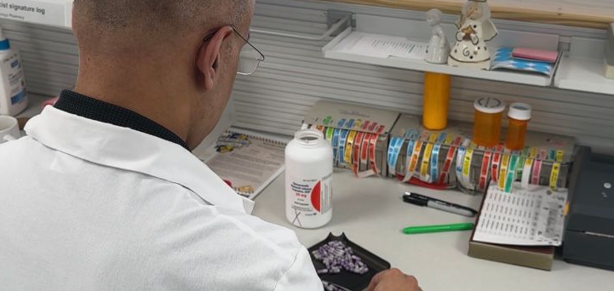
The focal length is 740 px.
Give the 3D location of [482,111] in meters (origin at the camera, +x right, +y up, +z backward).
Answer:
(0.38, 0.07, -1.60)

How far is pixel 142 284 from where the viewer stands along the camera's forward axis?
0.77m

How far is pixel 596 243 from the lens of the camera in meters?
1.38

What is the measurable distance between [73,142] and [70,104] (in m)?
0.05

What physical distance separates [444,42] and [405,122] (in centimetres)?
28

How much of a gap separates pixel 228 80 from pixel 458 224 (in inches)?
29.9

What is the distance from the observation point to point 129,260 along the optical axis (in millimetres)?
775

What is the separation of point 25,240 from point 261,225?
0.86 feet

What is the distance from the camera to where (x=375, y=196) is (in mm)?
1657

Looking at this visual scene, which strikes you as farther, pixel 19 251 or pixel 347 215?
pixel 347 215

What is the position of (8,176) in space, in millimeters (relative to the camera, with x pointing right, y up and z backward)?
(-339, -35, -849)

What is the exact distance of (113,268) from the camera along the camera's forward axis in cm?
78

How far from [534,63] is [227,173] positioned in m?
0.74

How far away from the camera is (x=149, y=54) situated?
0.84 metres

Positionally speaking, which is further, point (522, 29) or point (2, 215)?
point (522, 29)

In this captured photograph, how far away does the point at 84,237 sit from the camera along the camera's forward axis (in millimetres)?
793

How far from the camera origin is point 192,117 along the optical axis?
920mm

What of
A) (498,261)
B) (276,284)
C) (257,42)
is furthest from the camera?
(257,42)

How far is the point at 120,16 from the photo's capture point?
2.71ft

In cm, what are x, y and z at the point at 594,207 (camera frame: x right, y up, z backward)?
(54, -12, -138)

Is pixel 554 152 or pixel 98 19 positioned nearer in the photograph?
pixel 98 19

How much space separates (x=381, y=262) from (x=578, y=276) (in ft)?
1.23

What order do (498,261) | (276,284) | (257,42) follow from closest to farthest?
(276,284) < (498,261) < (257,42)
